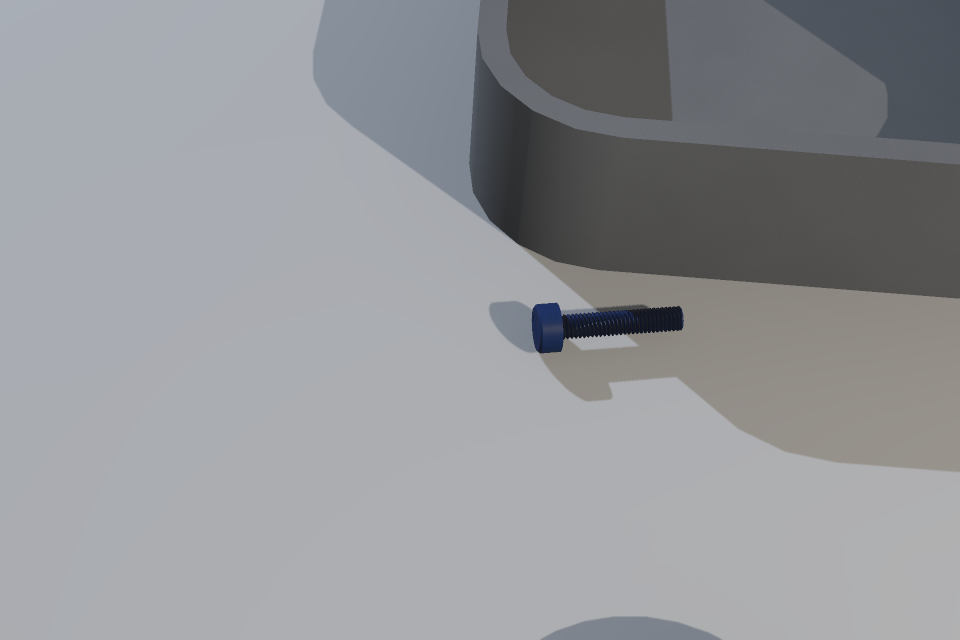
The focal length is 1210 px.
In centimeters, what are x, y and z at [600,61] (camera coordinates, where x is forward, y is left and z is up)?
(34.5, -3.4, 7.3)

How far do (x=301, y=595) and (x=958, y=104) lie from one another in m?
0.229

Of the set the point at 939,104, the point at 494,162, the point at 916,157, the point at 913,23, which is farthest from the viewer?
the point at 913,23

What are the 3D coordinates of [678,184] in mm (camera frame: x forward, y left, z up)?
(275, -45, 31)

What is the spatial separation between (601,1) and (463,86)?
0.056m

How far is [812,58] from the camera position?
0.350 m

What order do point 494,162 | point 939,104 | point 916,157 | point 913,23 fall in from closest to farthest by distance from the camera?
point 916,157 → point 494,162 → point 939,104 → point 913,23

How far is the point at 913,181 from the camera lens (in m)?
0.270

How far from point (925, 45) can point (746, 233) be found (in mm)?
116

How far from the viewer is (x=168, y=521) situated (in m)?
0.249

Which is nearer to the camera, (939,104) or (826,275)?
(826,275)

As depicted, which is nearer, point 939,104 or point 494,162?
point 494,162

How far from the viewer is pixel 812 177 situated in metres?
0.270

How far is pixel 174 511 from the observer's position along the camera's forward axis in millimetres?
250

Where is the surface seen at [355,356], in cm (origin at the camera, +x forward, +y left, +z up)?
(27.8, 2.9, -0.8)

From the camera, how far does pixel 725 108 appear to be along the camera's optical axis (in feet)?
1.098

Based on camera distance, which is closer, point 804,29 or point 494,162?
point 494,162

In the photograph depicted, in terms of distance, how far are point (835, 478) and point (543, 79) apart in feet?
0.457

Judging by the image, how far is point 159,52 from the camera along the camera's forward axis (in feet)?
1.121

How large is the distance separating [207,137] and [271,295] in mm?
58

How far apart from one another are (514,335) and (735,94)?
0.350ft

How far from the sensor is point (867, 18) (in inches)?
14.33

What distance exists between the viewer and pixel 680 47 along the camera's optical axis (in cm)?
35.0
